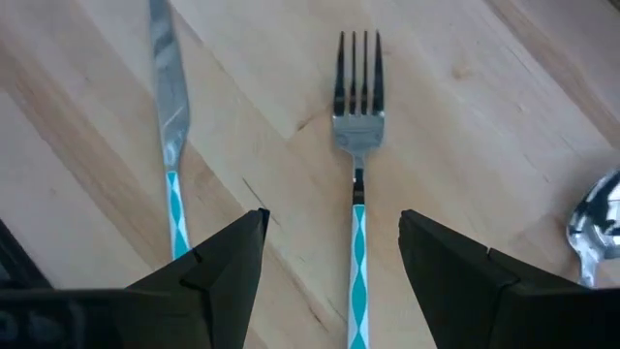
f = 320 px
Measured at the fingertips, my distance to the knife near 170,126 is 13.6 cm.
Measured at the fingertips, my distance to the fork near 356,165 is 7.6 cm.
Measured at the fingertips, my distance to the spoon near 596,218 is 14.1 cm.
